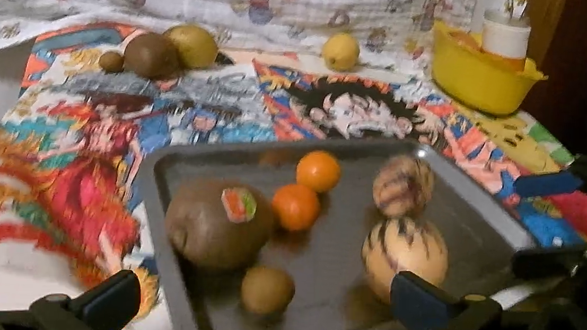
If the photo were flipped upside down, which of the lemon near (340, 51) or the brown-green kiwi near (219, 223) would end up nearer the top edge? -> the brown-green kiwi
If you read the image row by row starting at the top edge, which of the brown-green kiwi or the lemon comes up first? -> the lemon
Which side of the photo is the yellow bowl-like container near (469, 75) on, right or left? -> right
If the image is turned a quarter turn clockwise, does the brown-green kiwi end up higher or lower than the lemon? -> higher
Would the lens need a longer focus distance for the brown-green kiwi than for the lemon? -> no
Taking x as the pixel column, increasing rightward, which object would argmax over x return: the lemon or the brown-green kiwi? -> the lemon
